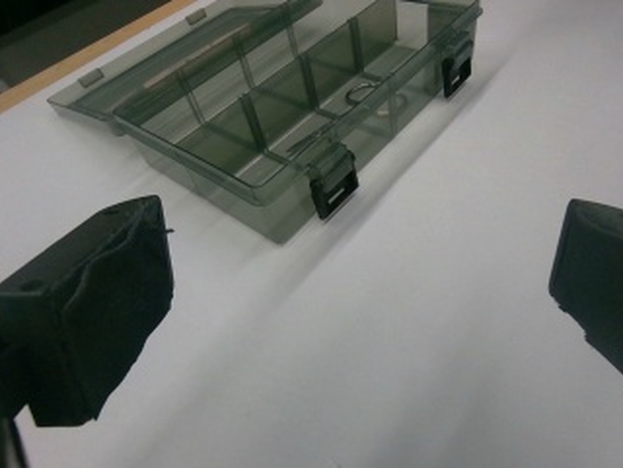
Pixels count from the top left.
How distant is the surface at [396, 289] from the surface at [102, 199] in mm?
=> 193
Distance from camera to the surface at [96, 192] minus distance to the surface at [396, 289]: what is it in mm?
=> 92
Looking at this photo, what's the depth of the surface at [349, 311] in mm?
=> 181
Depth-wise, the surface at [102, 94] or the surface at [102, 199]: which comes first?
=> surface at [102, 199]
Report the depth value at the surface at [6, 80]. I need it in mm.
=> 1498
How far back from the lens is the surface at [452, 172] in mm?
=> 221
how far is the surface at [102, 94] from the surface at [349, 311] in real life
I need it in mm.
=> 289
If you stretched a string from the surface at [452, 172] straight to the surface at [96, 192], how long would it be in mm?
=> 219
